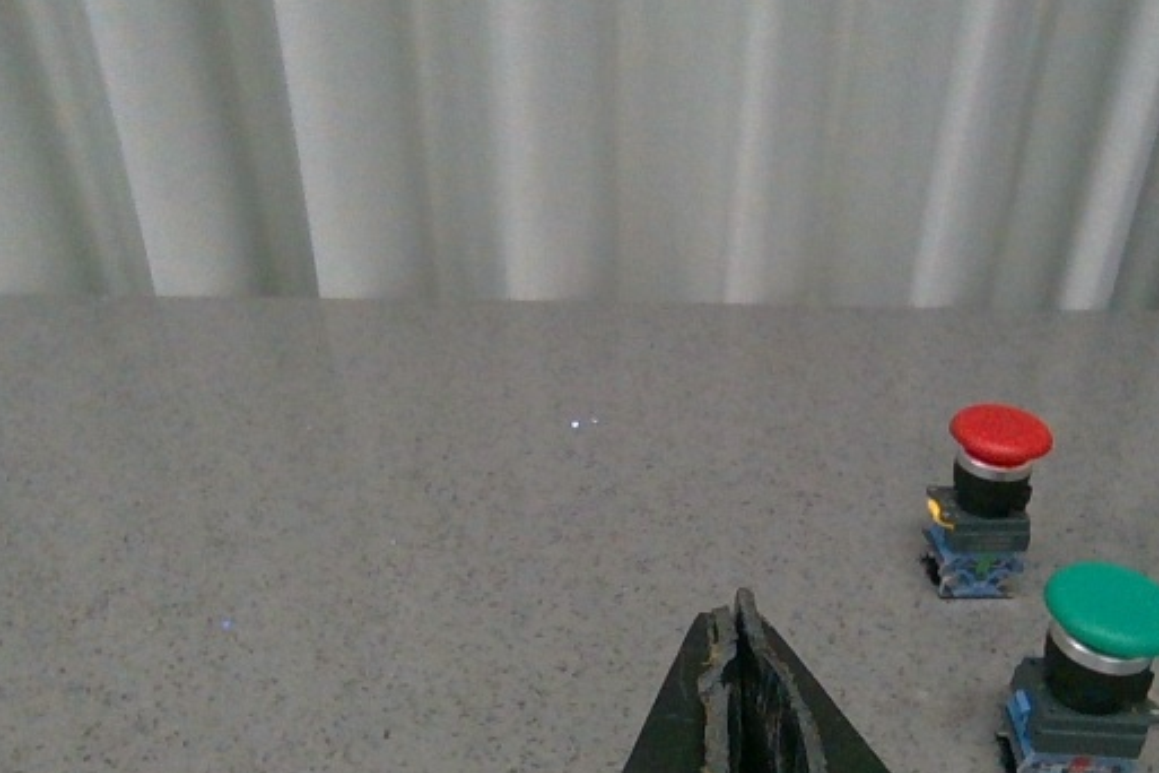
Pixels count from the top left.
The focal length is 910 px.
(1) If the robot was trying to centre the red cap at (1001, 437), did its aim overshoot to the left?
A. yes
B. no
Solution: A
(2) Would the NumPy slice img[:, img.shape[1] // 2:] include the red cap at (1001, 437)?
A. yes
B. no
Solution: A
